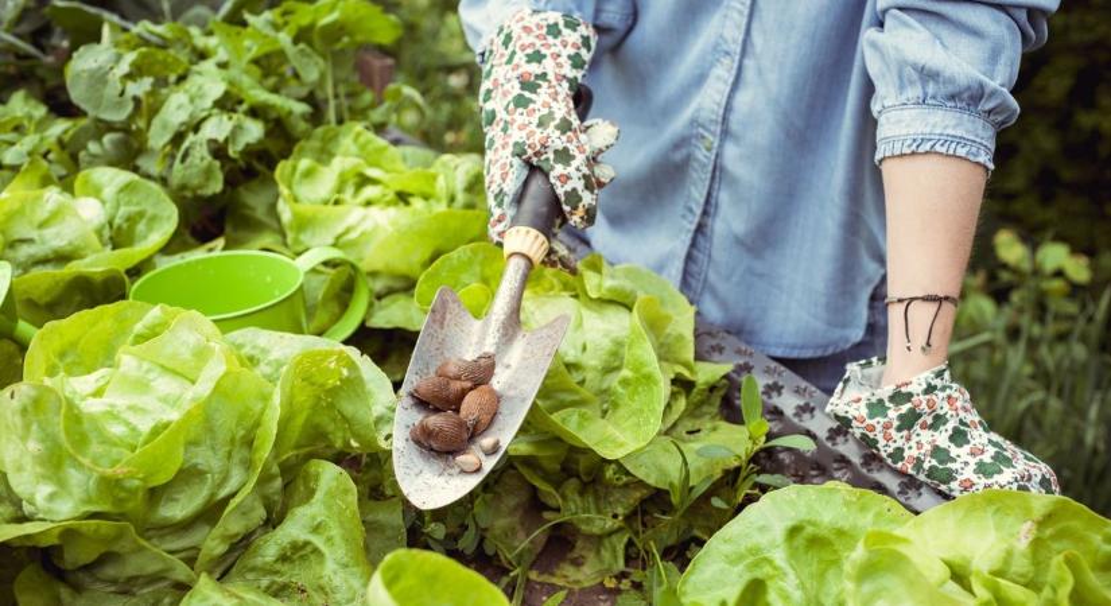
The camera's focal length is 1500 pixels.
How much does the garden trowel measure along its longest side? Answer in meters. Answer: 0.296 meters
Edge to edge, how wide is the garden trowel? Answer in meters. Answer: 0.086 meters
